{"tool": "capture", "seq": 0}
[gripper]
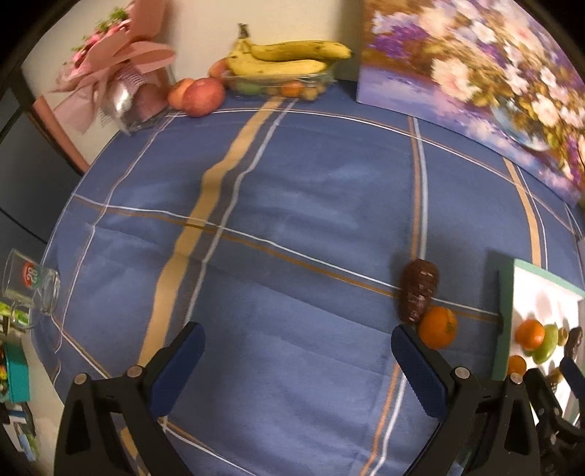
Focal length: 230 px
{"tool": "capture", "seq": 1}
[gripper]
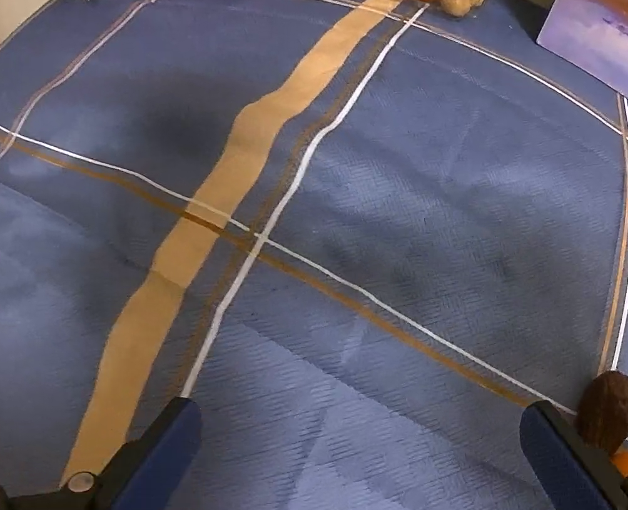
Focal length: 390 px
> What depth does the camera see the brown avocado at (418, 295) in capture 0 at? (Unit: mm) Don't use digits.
One hundred fifty-eight millimetres
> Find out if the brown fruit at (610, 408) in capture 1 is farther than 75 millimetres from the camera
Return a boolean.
True
